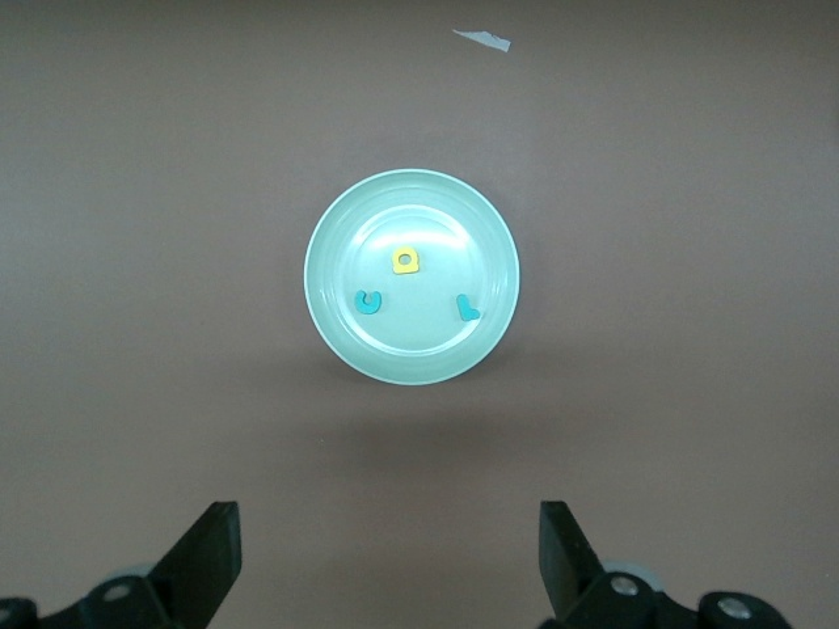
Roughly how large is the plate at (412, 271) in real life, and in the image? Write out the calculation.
Actual size ≈ 19.8 cm
Edge pixels: (411, 169), (411, 384)
Apparent size = 384 − 169 = 215 px
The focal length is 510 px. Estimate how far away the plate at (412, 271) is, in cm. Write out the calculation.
Distance from the camera = focal length × actual size / apparent size = 510 × 19.8 / 215 = 47.0 cm
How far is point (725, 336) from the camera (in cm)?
49.0
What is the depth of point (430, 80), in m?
0.473
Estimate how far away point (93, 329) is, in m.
0.501
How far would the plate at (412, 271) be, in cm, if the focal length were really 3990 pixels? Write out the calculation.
Distance from the camera = focal length × actual size / apparent size = 3990 × 19.8 / 215 = 367.5 cm
